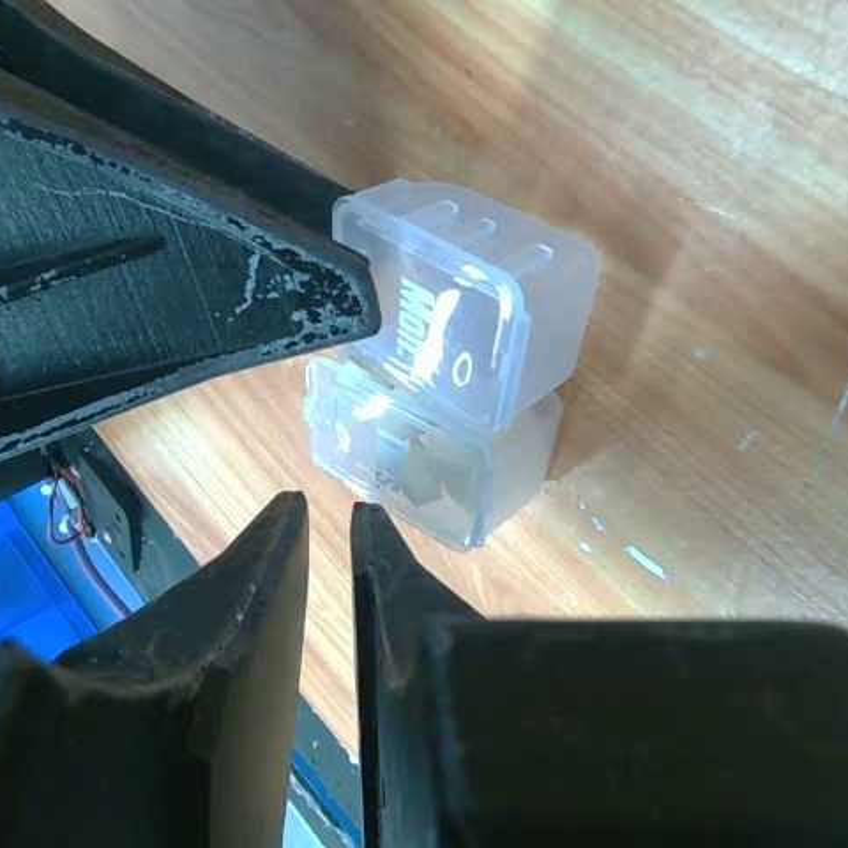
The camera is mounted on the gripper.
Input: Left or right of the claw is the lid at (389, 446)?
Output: Right.
